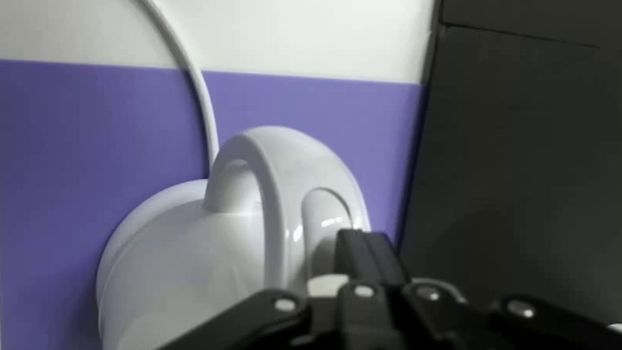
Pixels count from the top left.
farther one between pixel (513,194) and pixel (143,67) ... pixel (513,194)
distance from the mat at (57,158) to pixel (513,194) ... 29.5 cm
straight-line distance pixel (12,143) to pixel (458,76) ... 26.6 cm
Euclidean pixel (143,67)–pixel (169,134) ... 4.0 cm
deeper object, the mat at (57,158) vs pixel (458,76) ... pixel (458,76)
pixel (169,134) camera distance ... 32.2 cm
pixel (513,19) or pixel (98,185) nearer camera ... pixel (98,185)
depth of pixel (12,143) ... 29.6 cm
